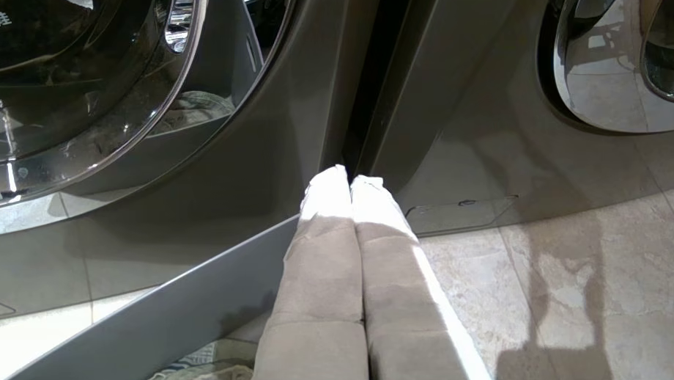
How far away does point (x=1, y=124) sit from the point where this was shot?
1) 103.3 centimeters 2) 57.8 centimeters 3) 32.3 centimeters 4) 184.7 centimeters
3)
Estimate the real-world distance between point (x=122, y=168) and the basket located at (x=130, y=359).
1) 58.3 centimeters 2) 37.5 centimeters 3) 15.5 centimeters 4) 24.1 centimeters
4)
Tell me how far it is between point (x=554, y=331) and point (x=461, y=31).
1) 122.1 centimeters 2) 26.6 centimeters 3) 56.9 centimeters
3)
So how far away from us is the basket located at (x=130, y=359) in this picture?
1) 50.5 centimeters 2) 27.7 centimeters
1)
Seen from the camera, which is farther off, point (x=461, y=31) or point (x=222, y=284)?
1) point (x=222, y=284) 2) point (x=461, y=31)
1)
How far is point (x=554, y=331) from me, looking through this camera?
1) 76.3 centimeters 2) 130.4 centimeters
1)
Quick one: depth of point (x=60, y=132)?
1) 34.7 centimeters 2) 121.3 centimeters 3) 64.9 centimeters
1)
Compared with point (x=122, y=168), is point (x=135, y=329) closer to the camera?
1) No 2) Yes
1)
